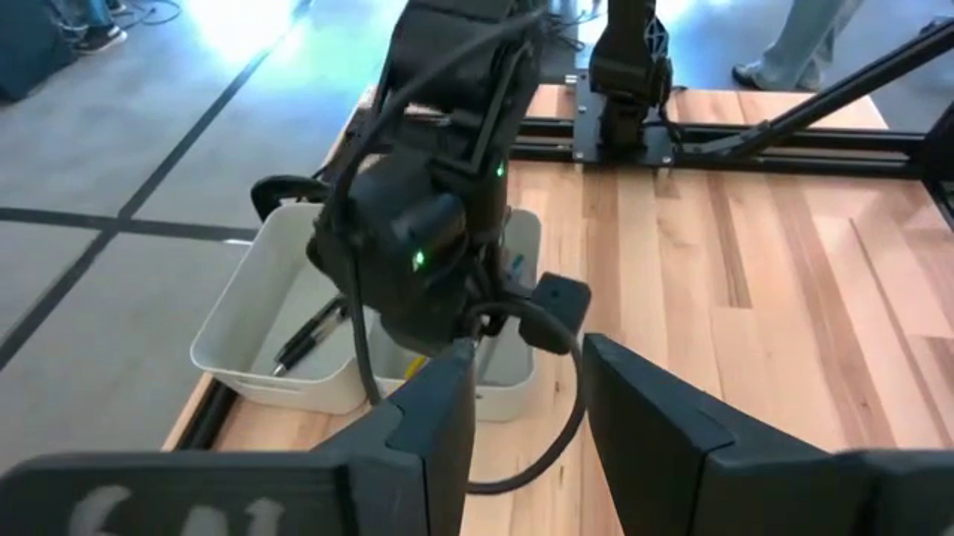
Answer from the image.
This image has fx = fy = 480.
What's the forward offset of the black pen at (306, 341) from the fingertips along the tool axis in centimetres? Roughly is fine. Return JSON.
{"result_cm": 33}

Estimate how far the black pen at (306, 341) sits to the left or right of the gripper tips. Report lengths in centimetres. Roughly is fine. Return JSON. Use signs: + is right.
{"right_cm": -19}

